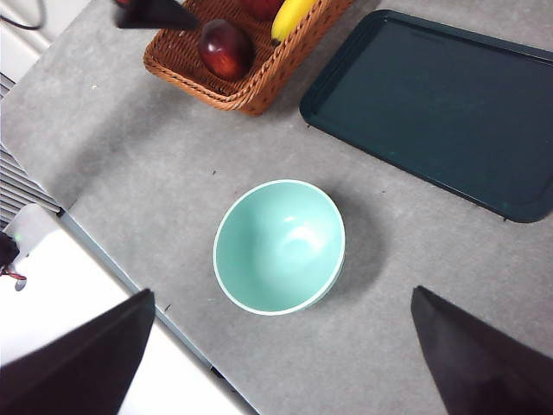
Query: Suppose someone pokes the dark tray @ (450, 104) so it slides left in the picture; does it go toward the centre or away from the centre of the frame?
Result: Toward the centre
Query: If the camera turned away from the dark tray @ (450, 104) by mistake, from which edge of the view would the dark tray @ (450, 104) leave, left or right?
Result: Right
